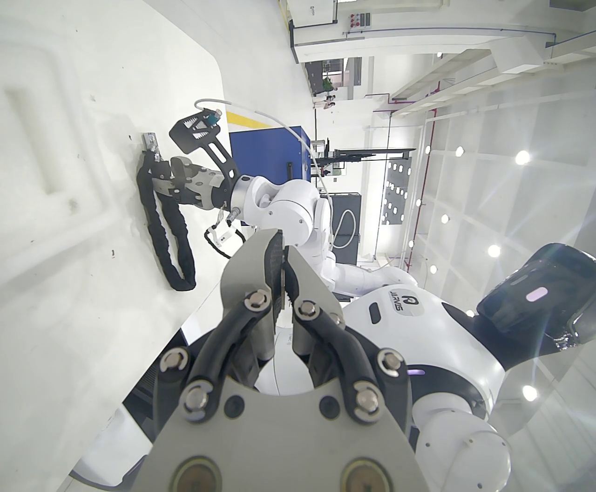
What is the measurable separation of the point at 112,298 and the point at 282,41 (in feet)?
18.396

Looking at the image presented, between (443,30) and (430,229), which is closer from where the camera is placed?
(443,30)

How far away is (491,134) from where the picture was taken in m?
4.177

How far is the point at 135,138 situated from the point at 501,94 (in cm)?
632.8

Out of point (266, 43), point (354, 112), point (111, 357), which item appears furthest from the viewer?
point (354, 112)

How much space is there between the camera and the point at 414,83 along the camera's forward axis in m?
5.627

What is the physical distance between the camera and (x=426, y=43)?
157.25 inches

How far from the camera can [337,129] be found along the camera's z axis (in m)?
7.074

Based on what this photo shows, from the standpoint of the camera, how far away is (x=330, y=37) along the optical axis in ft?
14.559

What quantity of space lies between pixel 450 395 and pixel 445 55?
7.330 metres

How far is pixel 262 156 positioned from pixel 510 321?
35.97 inches

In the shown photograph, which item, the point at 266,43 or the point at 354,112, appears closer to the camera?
the point at 266,43

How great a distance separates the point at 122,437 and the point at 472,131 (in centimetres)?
687.0

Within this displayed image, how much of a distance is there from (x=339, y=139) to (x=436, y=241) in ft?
14.022

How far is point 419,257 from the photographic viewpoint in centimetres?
656.6

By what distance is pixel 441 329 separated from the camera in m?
0.416

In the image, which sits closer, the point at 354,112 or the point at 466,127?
the point at 466,127

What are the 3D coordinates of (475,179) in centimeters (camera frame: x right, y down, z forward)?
(411.3, -149.9, 458.7)

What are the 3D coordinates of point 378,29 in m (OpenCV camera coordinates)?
(1.818, -4.258, 4.003)

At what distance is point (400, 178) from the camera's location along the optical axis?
21.034ft

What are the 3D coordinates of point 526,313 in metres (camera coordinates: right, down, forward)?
(0.461, 0.123, 0.390)

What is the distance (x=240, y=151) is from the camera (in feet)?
3.054

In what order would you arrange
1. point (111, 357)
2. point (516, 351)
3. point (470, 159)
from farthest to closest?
point (470, 159)
point (516, 351)
point (111, 357)
